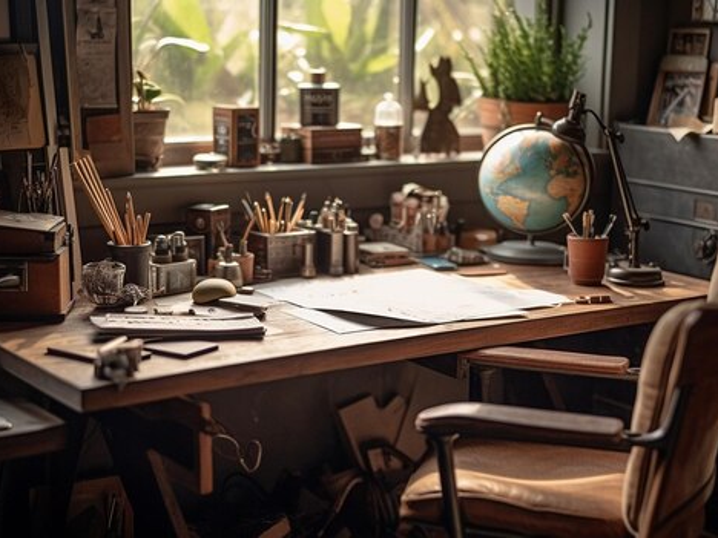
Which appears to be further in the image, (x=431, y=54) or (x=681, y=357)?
(x=431, y=54)

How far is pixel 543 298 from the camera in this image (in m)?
3.49

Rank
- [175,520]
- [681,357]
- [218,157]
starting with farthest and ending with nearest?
[218,157], [175,520], [681,357]

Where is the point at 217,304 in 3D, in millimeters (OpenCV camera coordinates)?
(-349, 87, 3302)

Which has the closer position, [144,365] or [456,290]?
[144,365]

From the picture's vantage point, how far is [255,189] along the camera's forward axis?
3.83 meters

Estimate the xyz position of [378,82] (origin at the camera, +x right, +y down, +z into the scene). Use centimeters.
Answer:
(6, -60, 431)

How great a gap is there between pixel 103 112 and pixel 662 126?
178cm

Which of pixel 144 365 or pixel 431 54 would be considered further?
pixel 431 54

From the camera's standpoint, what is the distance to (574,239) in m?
3.66

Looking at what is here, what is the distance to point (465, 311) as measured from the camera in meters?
3.30

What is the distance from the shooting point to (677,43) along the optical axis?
14.1 ft

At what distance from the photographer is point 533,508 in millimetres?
2767

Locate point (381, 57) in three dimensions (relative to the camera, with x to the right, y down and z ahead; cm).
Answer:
(7, -67, 428)

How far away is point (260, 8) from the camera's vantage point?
3982 millimetres

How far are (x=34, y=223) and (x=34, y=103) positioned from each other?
0.40 meters

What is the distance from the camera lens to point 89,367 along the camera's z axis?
2.78 meters

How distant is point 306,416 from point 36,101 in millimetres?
1229

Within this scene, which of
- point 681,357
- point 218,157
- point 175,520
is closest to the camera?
point 681,357

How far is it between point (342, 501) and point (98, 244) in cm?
98

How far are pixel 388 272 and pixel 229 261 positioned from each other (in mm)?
484

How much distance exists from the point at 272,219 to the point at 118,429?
0.86m

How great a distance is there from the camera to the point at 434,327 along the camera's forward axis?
3.16m
